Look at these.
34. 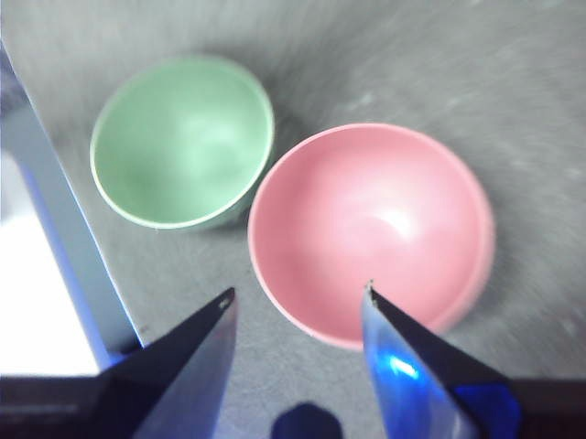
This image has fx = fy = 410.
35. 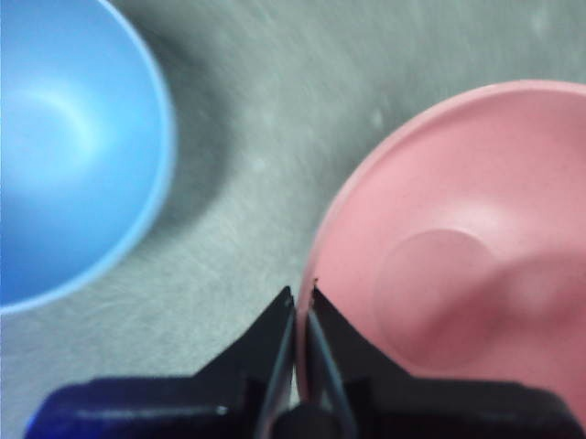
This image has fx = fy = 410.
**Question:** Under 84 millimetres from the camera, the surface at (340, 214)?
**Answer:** No

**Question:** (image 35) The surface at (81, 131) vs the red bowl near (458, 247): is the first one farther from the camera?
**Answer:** Yes

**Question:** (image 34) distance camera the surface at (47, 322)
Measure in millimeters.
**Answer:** 368

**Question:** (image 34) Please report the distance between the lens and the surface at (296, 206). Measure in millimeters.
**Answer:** 311

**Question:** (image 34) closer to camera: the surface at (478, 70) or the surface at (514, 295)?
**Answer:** surface at (514, 295)

